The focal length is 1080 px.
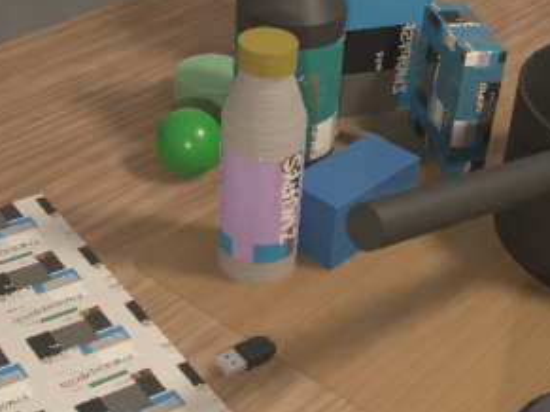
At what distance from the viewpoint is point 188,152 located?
669 mm

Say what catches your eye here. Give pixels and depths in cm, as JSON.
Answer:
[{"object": "cylinder", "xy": [203, 84], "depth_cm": 74.8}, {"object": "block", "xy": [344, 188], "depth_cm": 61.4}]

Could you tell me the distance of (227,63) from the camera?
0.775 metres

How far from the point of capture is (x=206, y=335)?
0.574 meters

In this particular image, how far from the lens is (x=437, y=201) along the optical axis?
18.94 inches

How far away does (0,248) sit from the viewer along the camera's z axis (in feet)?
2.052
